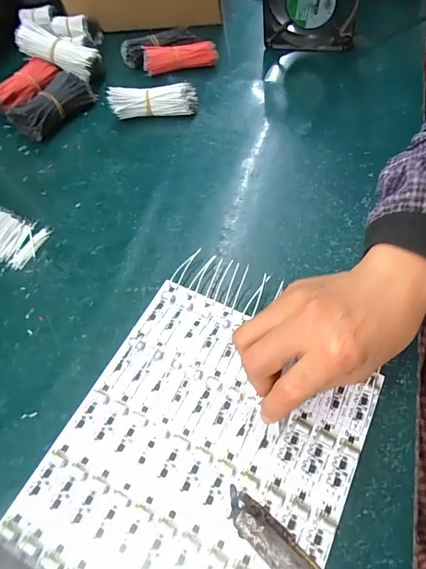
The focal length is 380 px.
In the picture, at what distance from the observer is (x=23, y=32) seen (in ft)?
1.60

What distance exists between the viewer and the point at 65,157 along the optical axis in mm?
451

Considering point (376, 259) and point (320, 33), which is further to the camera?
point (320, 33)

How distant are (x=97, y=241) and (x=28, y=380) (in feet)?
0.45

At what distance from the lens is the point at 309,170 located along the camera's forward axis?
0.39 metres

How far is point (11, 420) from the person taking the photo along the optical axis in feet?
1.00

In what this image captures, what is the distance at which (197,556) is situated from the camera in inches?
9.59

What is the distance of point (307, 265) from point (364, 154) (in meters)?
0.16

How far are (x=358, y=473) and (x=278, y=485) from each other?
55 millimetres

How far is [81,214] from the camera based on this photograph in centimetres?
40.8

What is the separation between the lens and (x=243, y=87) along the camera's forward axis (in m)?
0.48

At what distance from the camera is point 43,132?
0.47 metres

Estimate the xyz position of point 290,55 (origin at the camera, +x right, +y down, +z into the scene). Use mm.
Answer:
(109, -317, 497)

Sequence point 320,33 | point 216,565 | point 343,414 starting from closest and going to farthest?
point 216,565
point 343,414
point 320,33

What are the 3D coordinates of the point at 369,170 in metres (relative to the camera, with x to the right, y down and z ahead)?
(0.168, -0.121, 0.376)

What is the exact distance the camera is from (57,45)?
0.49m

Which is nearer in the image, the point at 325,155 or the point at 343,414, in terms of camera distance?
the point at 343,414

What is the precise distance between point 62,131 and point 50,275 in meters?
0.21

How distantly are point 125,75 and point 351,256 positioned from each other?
16.10 inches

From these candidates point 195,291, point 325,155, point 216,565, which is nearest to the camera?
point 216,565

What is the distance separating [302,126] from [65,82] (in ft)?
0.96

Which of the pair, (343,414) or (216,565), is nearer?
(216,565)

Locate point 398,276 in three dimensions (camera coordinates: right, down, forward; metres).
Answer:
(0.121, -0.006, 0.230)
